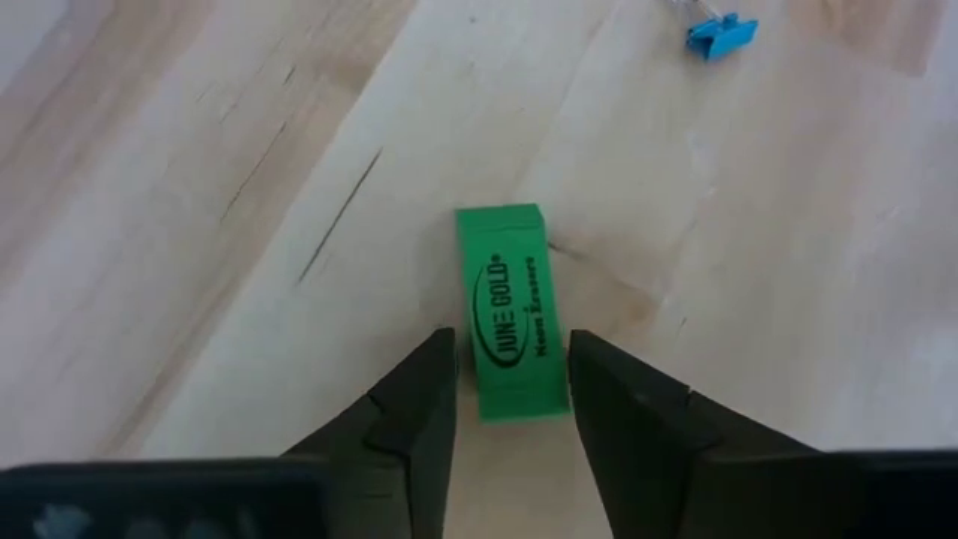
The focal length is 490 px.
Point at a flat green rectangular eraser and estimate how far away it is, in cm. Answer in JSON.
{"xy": [515, 330], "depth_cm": 10.3}
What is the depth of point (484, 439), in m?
0.106
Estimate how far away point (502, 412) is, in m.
0.099
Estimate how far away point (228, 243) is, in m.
0.110
